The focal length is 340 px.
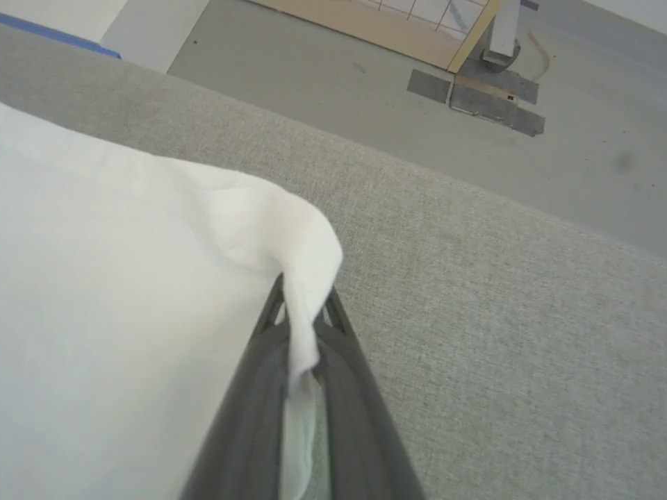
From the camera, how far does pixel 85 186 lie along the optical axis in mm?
140

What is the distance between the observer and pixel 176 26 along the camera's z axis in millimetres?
546

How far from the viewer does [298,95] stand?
0.595 meters

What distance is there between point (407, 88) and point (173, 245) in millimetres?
597

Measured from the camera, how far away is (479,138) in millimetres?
615

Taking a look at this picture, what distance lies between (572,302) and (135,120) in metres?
0.228

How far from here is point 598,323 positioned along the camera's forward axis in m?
0.168

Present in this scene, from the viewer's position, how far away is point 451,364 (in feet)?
0.479

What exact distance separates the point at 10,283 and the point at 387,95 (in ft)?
2.012

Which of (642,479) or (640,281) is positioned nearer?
(642,479)

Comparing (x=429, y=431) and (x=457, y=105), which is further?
(x=457, y=105)

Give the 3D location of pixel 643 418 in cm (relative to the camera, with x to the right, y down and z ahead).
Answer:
(13.1, 7.2, 15.5)

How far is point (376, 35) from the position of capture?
60.8 centimetres

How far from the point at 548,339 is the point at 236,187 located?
149 millimetres

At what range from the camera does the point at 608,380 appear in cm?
15.8

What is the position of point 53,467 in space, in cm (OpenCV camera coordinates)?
(-9.3, 7.3, 10.1)

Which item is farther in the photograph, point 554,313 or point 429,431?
point 554,313

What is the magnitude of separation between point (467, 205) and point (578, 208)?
53.7cm

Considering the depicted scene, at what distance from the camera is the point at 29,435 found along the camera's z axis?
0.343 feet

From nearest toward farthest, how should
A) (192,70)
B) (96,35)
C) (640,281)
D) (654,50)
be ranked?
(640,281)
(96,35)
(192,70)
(654,50)

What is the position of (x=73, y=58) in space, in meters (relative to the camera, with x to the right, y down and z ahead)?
(-0.145, -0.108, 0.171)

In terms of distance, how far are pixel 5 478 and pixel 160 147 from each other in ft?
0.464

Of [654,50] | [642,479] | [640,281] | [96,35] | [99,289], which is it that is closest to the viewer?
[99,289]
